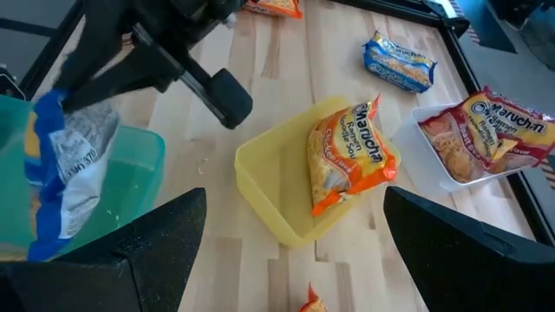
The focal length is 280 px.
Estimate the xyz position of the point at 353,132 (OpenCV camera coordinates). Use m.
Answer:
(0.090, -0.027, 0.326)

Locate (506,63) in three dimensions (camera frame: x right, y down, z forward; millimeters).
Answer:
(1846, -729, 2218)

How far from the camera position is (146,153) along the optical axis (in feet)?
1.129

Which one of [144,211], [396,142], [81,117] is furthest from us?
[396,142]

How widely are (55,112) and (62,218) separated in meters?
0.064

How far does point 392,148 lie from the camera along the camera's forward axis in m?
0.338

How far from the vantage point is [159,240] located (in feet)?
0.233

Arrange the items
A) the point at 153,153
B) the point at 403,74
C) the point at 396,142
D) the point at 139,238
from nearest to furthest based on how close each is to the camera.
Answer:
the point at 139,238 → the point at 153,153 → the point at 396,142 → the point at 403,74

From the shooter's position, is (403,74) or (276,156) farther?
(403,74)

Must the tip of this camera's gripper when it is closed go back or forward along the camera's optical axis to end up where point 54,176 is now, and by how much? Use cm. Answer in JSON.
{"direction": "forward", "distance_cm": 5.7}

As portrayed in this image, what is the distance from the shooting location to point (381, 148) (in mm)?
313

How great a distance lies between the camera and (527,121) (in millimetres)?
390

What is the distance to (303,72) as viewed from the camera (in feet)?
1.605

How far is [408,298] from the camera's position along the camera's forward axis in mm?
332

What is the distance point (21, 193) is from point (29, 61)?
0.190 m

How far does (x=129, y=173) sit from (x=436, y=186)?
15.49 inches

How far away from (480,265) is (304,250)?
279 mm

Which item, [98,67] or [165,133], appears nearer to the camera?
[98,67]

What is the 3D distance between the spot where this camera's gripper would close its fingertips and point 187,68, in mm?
148

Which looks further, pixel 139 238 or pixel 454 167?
pixel 454 167

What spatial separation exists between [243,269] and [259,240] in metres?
0.036

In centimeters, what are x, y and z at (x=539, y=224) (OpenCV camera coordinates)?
(40.3, 10.5, 42.4)

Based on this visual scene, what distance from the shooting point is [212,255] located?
30.5 cm

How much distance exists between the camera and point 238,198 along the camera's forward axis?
34.6 centimetres

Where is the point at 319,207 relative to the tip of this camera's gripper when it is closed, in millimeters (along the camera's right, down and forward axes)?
(45, 47, 244)

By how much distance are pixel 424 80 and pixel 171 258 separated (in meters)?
0.554

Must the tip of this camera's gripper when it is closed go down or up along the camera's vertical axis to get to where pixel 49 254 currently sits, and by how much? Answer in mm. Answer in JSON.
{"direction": "down", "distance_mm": 40}
